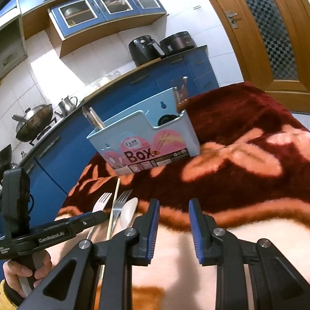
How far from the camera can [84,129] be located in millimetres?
740

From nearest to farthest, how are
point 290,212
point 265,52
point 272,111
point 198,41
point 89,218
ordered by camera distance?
point 290,212 < point 89,218 < point 272,111 < point 265,52 < point 198,41

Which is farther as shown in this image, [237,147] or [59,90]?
[59,90]

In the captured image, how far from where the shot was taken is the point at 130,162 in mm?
291

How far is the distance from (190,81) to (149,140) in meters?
1.117

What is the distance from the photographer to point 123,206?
0.223m

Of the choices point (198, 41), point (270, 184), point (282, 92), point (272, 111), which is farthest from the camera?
point (198, 41)

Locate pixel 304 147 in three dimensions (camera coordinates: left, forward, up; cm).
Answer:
(-19.7, 13.2, 1.5)

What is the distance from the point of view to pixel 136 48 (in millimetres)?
1062

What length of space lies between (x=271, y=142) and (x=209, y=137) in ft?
0.416

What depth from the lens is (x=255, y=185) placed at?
0.143 m

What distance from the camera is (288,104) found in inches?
37.23

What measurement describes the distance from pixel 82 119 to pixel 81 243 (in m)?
0.778

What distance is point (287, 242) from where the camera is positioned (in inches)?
3.07

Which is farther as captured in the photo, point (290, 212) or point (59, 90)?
point (59, 90)

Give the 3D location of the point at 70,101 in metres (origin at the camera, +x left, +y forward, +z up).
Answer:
(0.662, 1.008, 0.414)

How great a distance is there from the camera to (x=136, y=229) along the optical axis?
0.085 m

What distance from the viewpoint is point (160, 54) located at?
1052 mm

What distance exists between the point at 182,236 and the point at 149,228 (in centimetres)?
8.1

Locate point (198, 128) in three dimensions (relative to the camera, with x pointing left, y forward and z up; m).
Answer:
(-0.090, 0.307, 0.055)

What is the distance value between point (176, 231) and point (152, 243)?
0.281ft

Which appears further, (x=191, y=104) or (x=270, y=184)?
(x=191, y=104)

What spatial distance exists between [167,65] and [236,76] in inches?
29.05
